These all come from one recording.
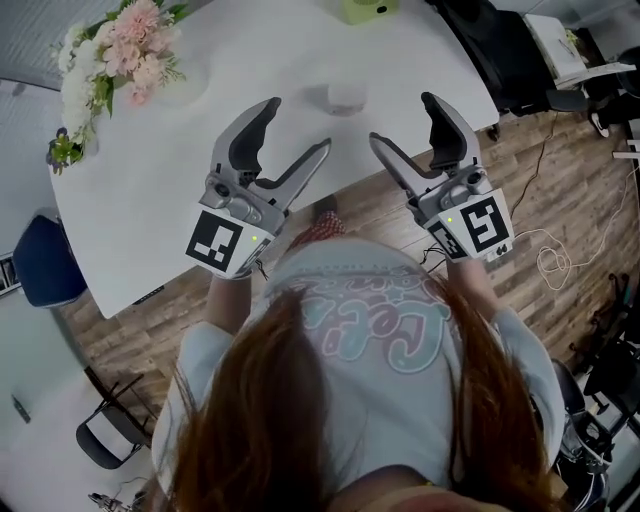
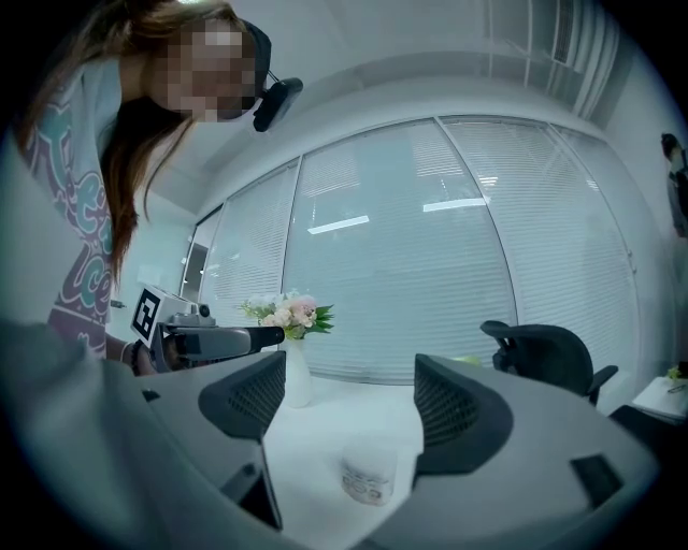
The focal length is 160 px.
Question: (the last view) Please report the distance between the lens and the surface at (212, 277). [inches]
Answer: 47.3 in

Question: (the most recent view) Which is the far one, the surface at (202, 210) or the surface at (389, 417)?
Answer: the surface at (202, 210)

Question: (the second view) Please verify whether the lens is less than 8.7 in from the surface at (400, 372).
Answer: no

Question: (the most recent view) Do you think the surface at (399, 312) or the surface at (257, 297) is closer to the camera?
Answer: the surface at (257, 297)

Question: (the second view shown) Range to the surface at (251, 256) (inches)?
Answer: 41.0 in

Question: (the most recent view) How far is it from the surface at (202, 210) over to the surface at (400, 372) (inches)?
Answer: 119.0 in

